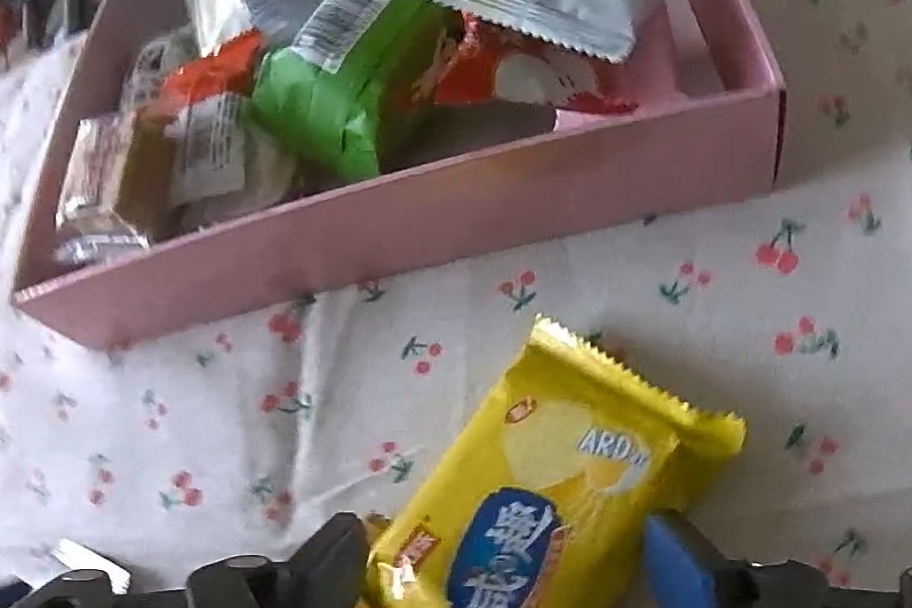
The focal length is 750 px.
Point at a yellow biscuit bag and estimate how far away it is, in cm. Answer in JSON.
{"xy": [518, 544], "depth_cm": 14.1}
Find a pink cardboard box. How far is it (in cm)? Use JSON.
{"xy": [701, 144], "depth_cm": 18.3}
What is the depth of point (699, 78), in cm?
22.7
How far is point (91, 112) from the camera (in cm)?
26.1
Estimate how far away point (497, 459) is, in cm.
14.9
